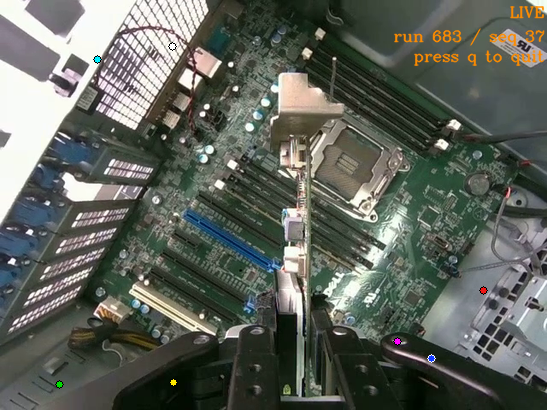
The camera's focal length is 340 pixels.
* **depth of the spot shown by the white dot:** 0.243 metres
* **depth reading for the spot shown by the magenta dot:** 0.105 metres
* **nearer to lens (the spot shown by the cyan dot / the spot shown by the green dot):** the spot shown by the cyan dot
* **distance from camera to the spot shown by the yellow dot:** 0.092 metres
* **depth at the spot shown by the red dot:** 0.334 metres
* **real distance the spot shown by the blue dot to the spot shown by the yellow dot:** 0.072 metres
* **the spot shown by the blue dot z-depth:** 0.094 metres
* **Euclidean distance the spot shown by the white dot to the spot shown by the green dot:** 0.243 metres
